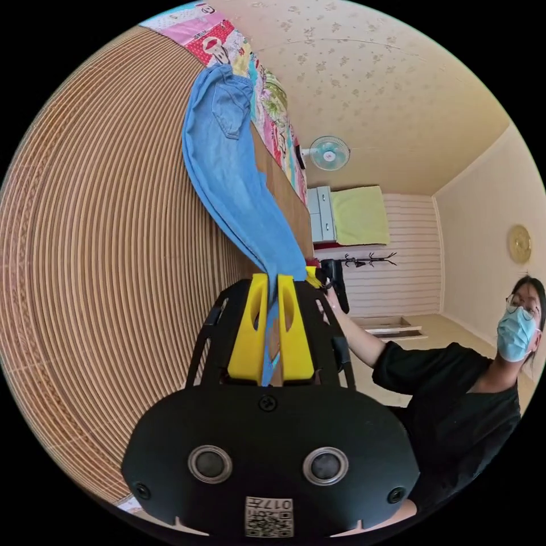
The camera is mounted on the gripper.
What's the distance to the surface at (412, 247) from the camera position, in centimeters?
204.3
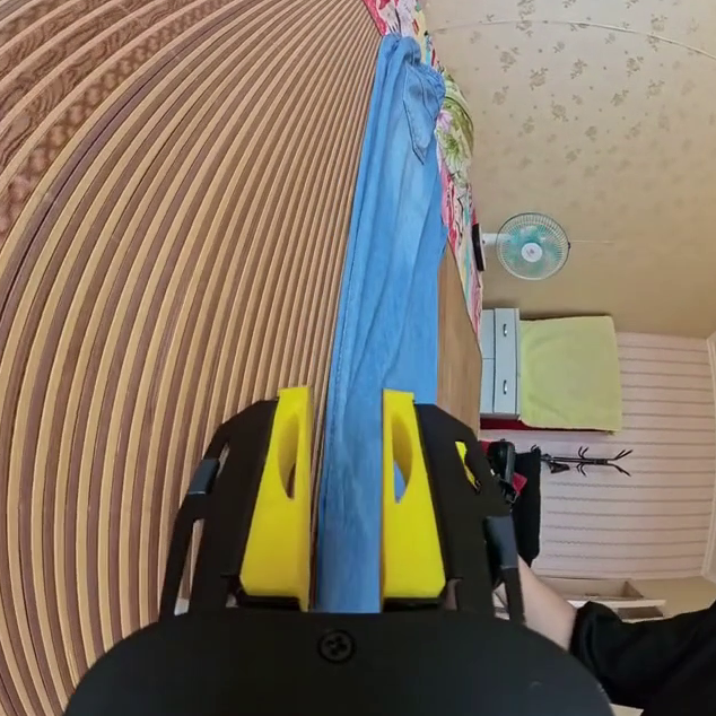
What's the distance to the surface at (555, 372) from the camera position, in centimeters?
209.8
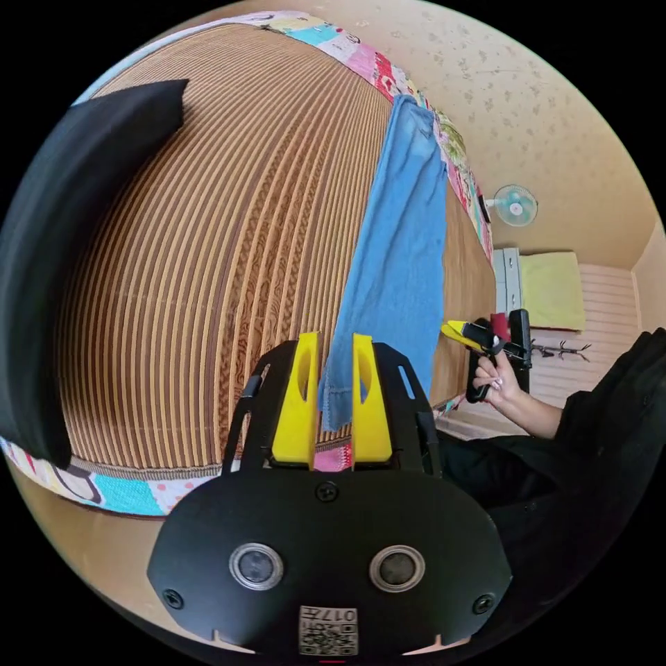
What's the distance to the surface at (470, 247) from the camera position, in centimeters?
60.0
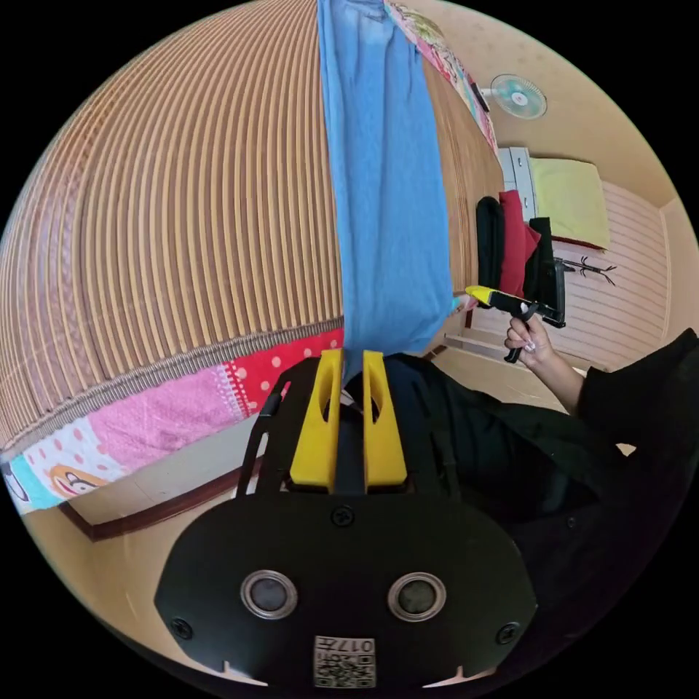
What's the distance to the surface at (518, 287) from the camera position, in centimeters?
47.2
